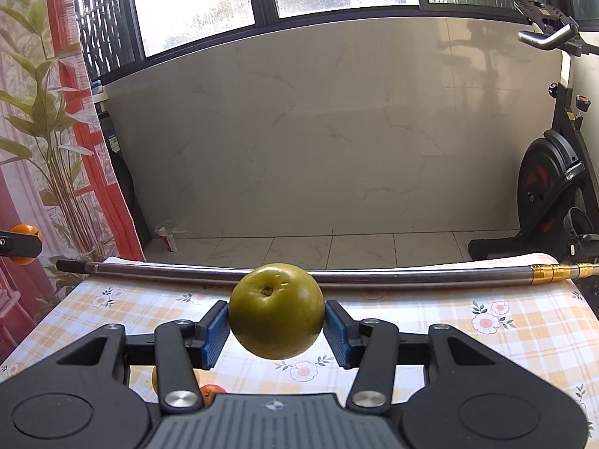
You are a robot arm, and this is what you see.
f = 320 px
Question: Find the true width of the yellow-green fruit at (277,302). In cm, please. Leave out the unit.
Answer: 3.9

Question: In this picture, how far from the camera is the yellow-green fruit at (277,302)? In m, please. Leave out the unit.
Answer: 0.121

